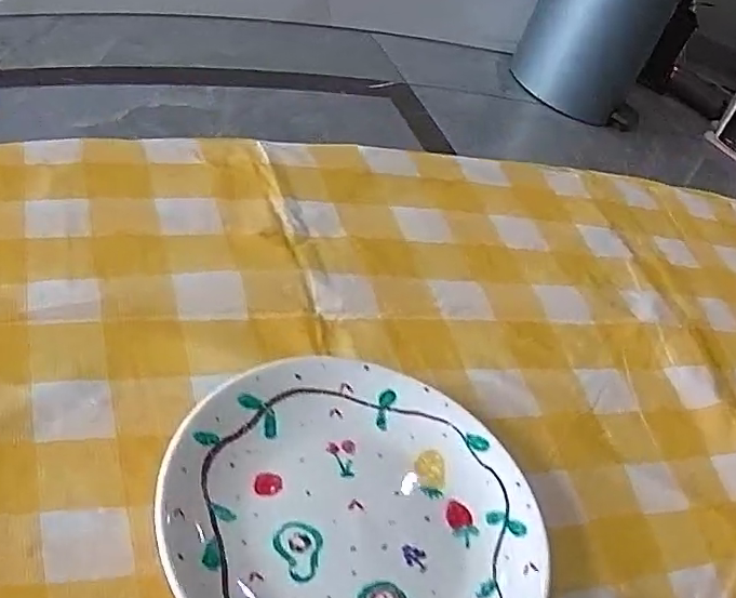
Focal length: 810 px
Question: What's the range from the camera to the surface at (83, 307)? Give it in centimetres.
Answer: Estimated at 33.1 centimeters.

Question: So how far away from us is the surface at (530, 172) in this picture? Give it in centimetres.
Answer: Approximately 53.5 centimeters.

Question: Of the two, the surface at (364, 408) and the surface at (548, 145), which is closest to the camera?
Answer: The surface at (364, 408), it seems.

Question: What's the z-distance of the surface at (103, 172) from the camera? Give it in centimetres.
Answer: Approximately 40.2 centimeters.

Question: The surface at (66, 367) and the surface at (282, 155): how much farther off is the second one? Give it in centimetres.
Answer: About 14.8 centimeters further away.

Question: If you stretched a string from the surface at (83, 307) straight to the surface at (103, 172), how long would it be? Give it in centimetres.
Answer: My estimate is 10.0 centimeters.

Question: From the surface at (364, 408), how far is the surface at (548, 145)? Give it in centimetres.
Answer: 129.0 centimeters

